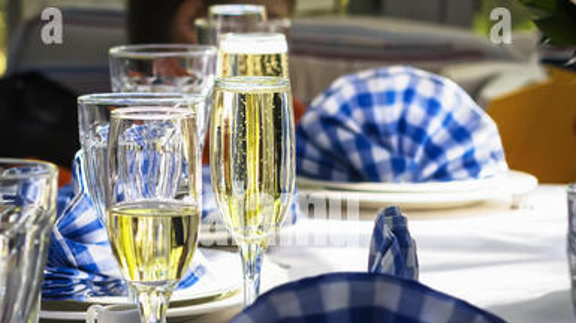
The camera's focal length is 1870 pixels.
Q: The drinking glass @ (151, 225) is it farther from camera than the white dinner plate @ (187, 311)?
1. No 2. Yes
A: 1
Q: Where along the depth axis is pixel (546, 5), counting from the camera?
1. 2.04 metres 2. 3.06 metres 3. 1.36 metres
A: 3
Q: Out of pixel (41, 234) and pixel (380, 175), which is closer in?
1. pixel (380, 175) 2. pixel (41, 234)
A: 2
Q: Along the viewing direction, how far away is pixel (207, 66)?
1. 4.86 metres 2. 1.68 metres 3. 2.86 metres
A: 2
